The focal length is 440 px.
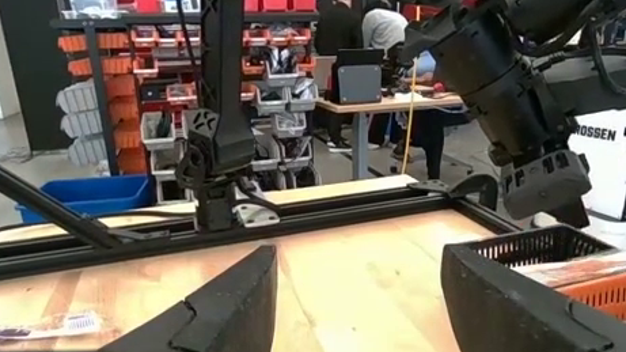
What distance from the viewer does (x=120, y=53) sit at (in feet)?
7.51

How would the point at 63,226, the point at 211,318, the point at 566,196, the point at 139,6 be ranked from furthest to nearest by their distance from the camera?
the point at 139,6 > the point at 63,226 > the point at 566,196 > the point at 211,318

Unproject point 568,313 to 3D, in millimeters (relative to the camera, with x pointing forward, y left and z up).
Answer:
(68, -40, -22)

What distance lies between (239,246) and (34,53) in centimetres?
389.8

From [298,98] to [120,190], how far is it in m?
1.04

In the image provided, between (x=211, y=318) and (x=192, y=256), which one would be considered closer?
(x=211, y=318)

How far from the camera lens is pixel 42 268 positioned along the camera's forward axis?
1.751ft

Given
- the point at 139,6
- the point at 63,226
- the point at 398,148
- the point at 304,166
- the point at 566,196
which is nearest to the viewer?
the point at 566,196

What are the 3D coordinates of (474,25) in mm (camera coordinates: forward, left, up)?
(315, -116, 108)

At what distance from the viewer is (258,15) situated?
207.9 centimetres

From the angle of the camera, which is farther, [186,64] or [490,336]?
[186,64]

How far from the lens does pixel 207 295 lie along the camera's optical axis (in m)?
0.07

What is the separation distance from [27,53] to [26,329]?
396.2cm

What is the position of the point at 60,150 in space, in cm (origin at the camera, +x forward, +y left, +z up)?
(391.8, 226.1, 23.0)

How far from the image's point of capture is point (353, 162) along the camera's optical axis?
267.6cm

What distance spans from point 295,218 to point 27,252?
351mm

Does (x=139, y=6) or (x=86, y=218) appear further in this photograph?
(x=139, y=6)

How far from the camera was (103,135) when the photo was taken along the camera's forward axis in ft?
8.01

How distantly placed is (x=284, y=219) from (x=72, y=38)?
221.2 centimetres

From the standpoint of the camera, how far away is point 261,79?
7.147ft

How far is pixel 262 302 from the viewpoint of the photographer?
0.282 feet

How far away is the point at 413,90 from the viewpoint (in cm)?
244.1

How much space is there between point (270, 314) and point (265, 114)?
216.6 centimetres
